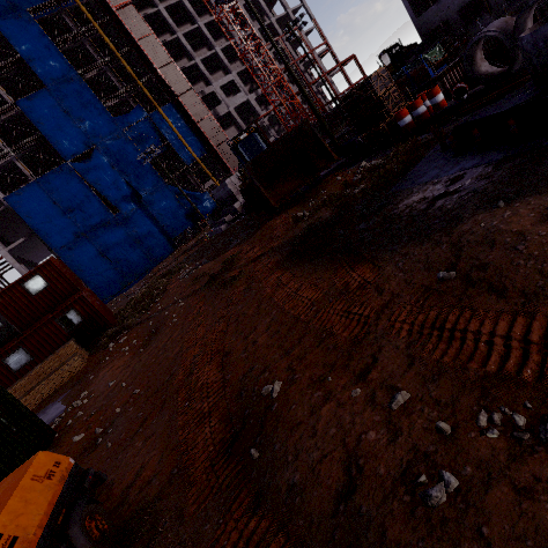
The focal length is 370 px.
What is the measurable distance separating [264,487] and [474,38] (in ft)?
47.3

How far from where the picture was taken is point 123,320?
21745 mm

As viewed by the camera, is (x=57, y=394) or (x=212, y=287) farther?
(x=57, y=394)

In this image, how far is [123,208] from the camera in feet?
161

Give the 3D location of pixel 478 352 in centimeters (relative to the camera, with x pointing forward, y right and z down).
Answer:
(315, 181, 69)

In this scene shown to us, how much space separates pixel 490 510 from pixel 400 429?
1007 mm

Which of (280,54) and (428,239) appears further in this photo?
(280,54)

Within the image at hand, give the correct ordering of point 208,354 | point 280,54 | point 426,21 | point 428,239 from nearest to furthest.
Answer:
point 428,239, point 208,354, point 280,54, point 426,21

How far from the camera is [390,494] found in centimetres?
252

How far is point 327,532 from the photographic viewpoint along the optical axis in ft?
8.81

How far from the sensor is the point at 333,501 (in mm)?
2845

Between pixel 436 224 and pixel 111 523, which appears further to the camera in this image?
pixel 436 224

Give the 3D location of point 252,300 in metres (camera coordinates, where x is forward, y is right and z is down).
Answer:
(9.25, -0.50, 0.65)

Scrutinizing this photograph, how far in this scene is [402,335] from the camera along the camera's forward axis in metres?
4.12

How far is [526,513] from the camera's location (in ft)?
6.13

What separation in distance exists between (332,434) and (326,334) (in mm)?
2160

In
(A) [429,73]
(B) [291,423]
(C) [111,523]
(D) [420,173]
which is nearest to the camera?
(B) [291,423]

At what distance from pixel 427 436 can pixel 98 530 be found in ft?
12.8

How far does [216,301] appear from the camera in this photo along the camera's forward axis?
11457 millimetres

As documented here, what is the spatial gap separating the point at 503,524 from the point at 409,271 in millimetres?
3735

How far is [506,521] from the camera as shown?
74.8 inches

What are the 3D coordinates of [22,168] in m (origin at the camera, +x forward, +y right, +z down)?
(46.82, -29.90, -12.68)

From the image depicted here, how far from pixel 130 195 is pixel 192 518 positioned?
50401mm
